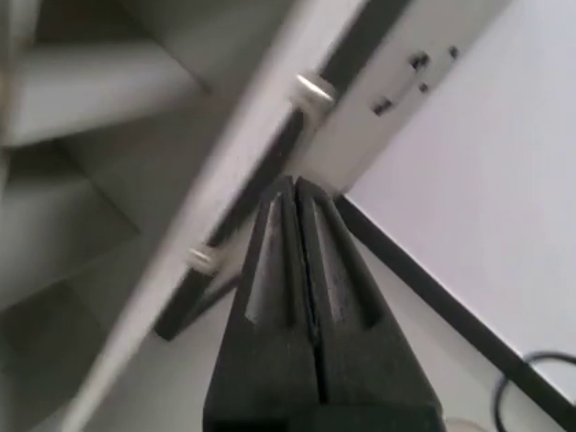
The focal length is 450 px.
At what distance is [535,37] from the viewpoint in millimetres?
769

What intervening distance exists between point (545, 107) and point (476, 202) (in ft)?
0.690

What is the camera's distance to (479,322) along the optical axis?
0.994 metres

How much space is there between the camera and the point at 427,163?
0.933m

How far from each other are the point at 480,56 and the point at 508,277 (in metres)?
0.440

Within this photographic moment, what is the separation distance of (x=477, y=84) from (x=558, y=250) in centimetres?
34.9

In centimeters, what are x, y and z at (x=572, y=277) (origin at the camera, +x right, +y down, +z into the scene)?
(53.7, 11.7, 87.4)

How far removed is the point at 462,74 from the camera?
2.762ft

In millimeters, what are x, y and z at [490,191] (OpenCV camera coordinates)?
(393, -49, 893)

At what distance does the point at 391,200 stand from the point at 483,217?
187 millimetres

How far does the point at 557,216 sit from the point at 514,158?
13.2 cm

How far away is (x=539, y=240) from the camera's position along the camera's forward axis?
2.891 ft

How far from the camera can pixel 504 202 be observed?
889 millimetres

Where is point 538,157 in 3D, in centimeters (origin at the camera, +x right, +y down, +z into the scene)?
(45.3, -10.8, 83.4)

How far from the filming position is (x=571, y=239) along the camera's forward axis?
2.802ft

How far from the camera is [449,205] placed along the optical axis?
0.942 meters

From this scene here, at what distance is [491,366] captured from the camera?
40.57 inches

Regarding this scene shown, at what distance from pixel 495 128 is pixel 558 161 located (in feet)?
0.397
